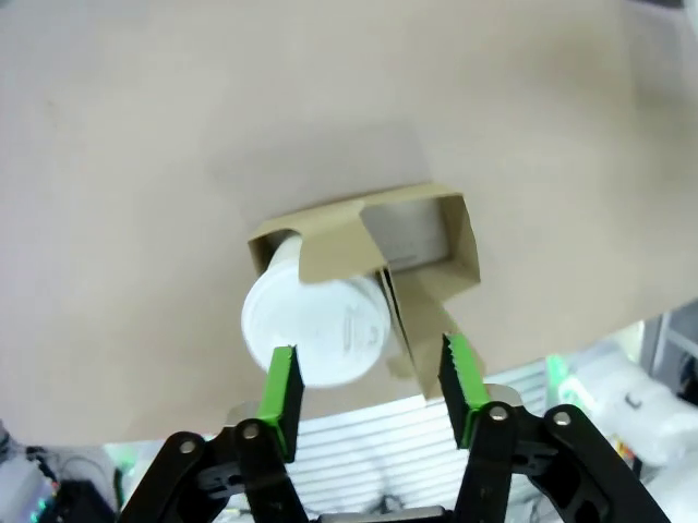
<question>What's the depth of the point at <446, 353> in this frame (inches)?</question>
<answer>The point at <446, 353> sits about 5.5 inches away.</answer>
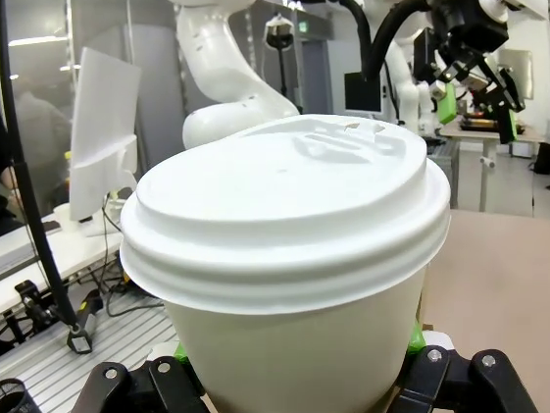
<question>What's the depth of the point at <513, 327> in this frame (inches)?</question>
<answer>The point at <513, 327> sits about 13.4 inches away.</answer>
